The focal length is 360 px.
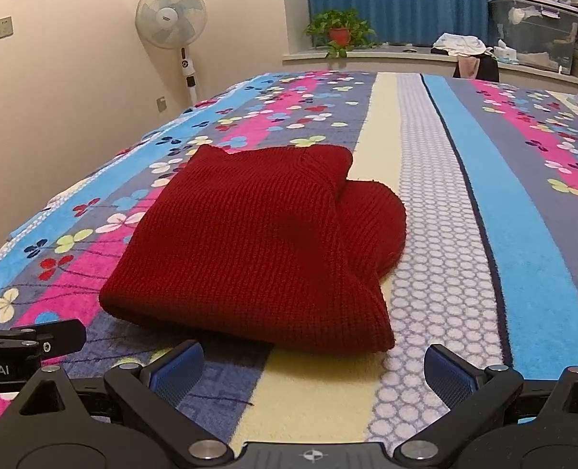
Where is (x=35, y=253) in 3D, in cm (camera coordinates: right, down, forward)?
(-40.5, 2.1, 46.7)

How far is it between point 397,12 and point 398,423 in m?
2.684

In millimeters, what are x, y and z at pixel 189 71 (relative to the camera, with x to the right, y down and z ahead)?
(-622, -1006, 1987)

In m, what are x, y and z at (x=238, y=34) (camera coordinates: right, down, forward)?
(-0.326, -1.229, 1.949)

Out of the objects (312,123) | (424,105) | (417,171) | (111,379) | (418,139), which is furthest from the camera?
(424,105)

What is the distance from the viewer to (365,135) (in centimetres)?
73.4

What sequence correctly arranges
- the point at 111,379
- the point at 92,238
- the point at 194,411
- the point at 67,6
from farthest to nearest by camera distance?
the point at 67,6
the point at 92,238
the point at 194,411
the point at 111,379

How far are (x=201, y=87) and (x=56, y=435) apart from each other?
2.377m

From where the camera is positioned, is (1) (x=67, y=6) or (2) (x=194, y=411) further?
(1) (x=67, y=6)

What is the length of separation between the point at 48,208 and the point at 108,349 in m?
0.471

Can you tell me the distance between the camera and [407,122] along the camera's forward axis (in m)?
0.801

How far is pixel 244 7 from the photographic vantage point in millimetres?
1854

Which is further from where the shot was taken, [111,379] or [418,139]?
[418,139]

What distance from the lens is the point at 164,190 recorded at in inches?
15.72

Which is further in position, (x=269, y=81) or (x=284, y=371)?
(x=269, y=81)

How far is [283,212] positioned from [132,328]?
0.186m

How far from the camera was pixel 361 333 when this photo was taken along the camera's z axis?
0.241 metres

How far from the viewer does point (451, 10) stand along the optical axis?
6.511ft

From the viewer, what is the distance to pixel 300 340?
0.841 feet

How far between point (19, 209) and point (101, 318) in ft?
4.303

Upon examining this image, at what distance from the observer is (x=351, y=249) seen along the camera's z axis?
11.47 inches

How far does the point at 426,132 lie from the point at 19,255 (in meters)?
0.836

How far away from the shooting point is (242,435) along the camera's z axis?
221 mm
